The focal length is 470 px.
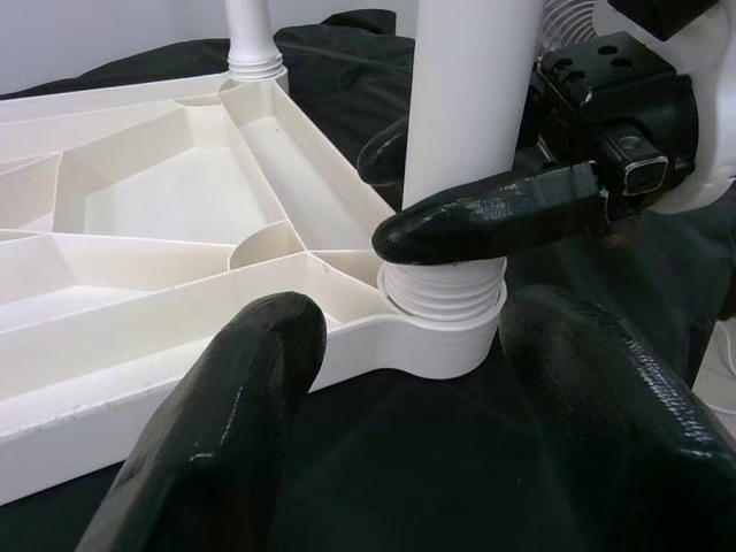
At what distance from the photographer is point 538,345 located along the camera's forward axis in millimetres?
65

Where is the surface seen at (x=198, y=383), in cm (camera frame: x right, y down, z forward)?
(-1.8, 1.1, 4.9)

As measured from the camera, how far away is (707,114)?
99 mm

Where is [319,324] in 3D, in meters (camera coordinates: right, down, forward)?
(-0.009, 0.008, 0.075)

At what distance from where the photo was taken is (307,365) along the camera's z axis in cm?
7.0

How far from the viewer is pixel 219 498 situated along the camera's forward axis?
0.042 m

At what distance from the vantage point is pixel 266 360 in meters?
0.054

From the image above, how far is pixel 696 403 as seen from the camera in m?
0.045

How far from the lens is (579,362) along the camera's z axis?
55 mm

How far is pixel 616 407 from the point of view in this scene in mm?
47

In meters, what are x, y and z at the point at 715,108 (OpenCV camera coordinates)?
(0.072, -0.035, 0.099)

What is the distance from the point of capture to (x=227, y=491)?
1.68 inches
